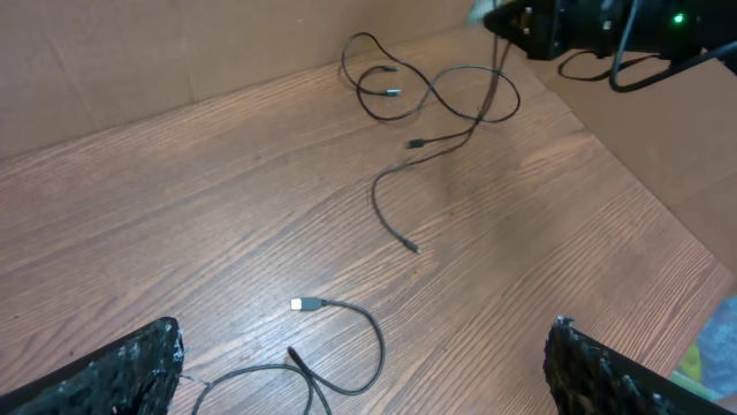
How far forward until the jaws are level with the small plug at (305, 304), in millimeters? 335 millimeters.
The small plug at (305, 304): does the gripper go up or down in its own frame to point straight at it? Down.
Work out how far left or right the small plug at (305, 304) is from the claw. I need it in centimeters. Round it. 9 centimeters to the left.
